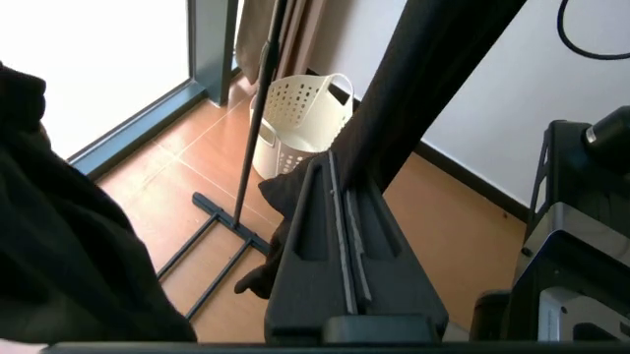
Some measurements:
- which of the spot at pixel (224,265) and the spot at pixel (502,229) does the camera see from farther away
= spot at pixel (502,229)
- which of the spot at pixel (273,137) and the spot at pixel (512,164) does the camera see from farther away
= spot at pixel (512,164)
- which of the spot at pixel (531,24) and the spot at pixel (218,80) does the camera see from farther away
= spot at pixel (218,80)
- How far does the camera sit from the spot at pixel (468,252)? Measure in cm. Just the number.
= 145
